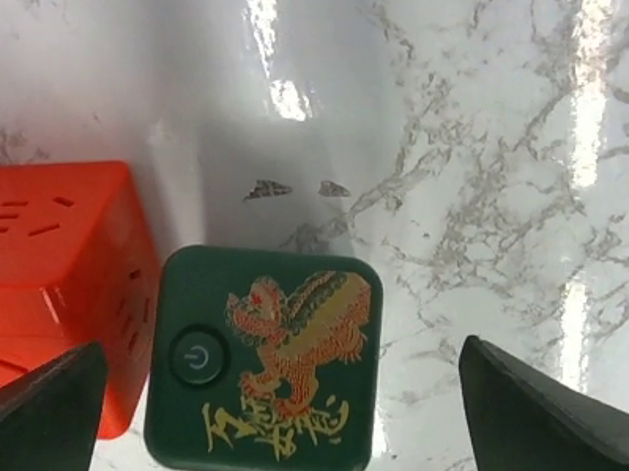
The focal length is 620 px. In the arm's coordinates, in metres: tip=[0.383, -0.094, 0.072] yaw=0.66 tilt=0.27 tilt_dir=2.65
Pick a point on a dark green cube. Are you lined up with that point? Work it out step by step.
Dark green cube: at (264, 364)
Going straight down, the gripper lands at: (281, 351)
Gap right in the image ≈ -0.004 m
Gap up in the image ≈ -0.003 m
Image right, in the arm's axes = (cos(yaw), sin(yaw)) = (cos(0.66), sin(0.66)) = (0.790, 0.613)
Image up, in the arm's axes = (-sin(yaw), cos(yaw)) = (-0.613, 0.790)
Move = gap right × image right + gap up × image up = -0.004 × (0.790, 0.613) + (-0.003) × (-0.613, 0.790) = (-0.001, -0.005) m
Target = tip + move = (0.383, -0.094) + (-0.001, -0.005) = (0.382, -0.099) m
Distance to move = √((-0.001)² + (-0.005)²) = 0.005 m
Lined up (within 0.02 m)? 0.005 < 0.02, so yes
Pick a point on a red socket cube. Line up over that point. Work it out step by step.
Red socket cube: at (3, 289)
Going straight down, the gripper lands at: (281, 351)
Gap right in the image ≈ -0.064 m
Gap up in the image ≈ 0.017 m
Image right, in the arm's axes = (cos(yaw), sin(yaw)) = (cos(0.66), sin(0.66)) = (0.790, 0.613)
Image up, in the arm's axes = (-sin(yaw), cos(yaw)) = (-0.613, 0.790)
Move = gap right × image right + gap up × image up = -0.064 × (0.790, 0.613) + 0.017 × (-0.613, 0.790) = (-0.061, -0.026) m
Target = tip + move = (0.383, -0.094) + (-0.061, -0.026) = (0.322, -0.120) m
Distance to move = √((-0.061)² + (-0.026)²) = 0.066 m
Lined up to begin with (within 0.02 m)? 0.066 ≥ 0.02, so no
